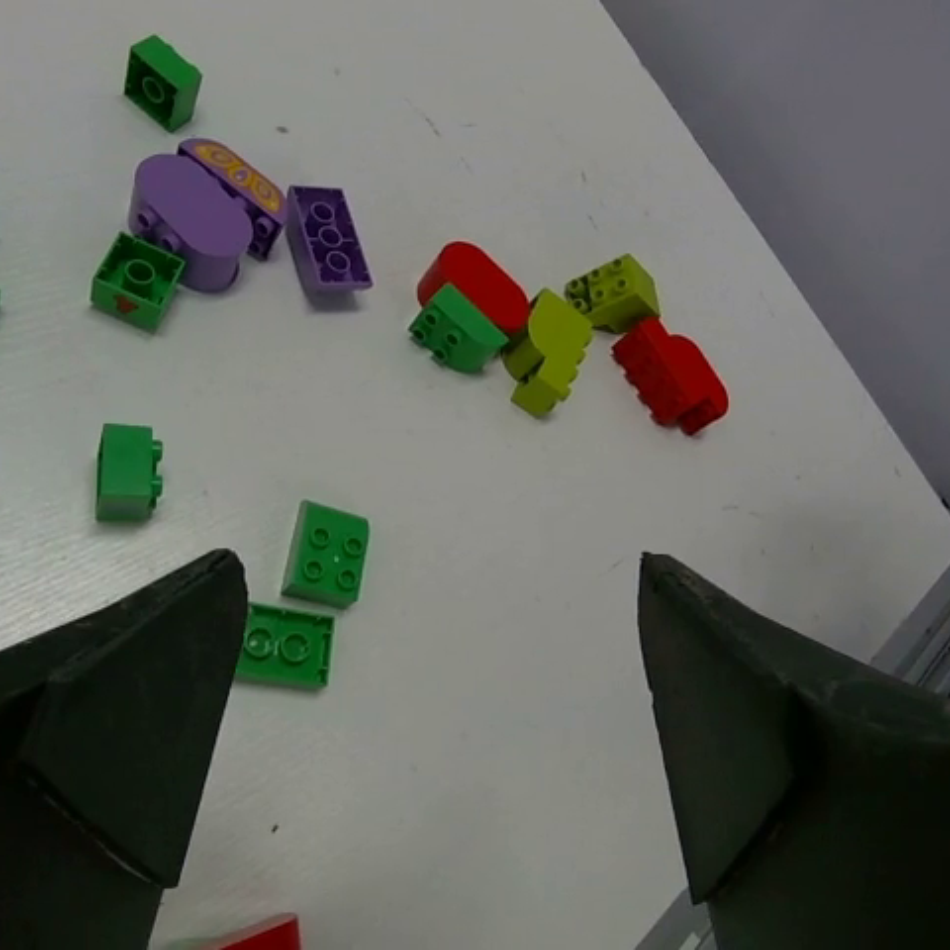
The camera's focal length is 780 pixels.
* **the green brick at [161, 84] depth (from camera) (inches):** 15.9
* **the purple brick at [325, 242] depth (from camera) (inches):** 16.4
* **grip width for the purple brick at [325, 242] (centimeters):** 3.8
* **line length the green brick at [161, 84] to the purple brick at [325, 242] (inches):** 4.6
